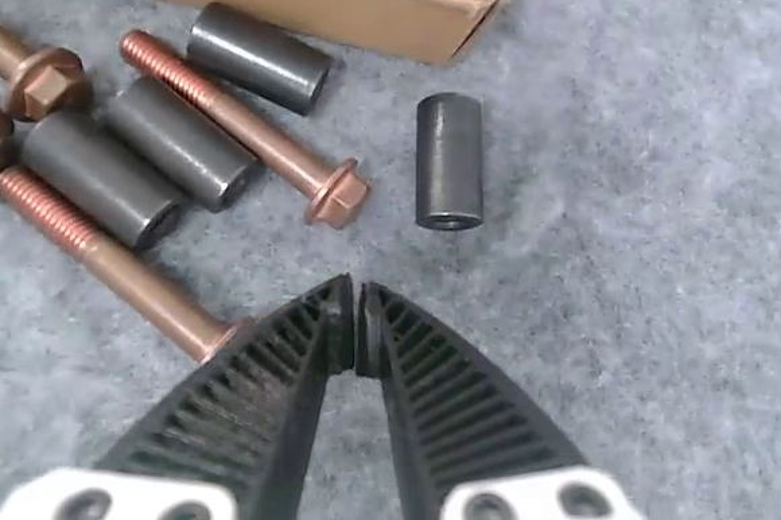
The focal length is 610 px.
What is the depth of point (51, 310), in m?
0.144
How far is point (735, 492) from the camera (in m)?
0.165
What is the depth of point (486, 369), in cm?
10.1
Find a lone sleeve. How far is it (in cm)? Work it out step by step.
Location: (449, 159)
Opposite edges: (449, 93), (449, 229)
Size in the image = 229 − 93 = 136 px
True size ≈ 3.7 cm
Depth = focal length × true size / size in the image = 610 × 3.7 / 136 = 16.6 cm
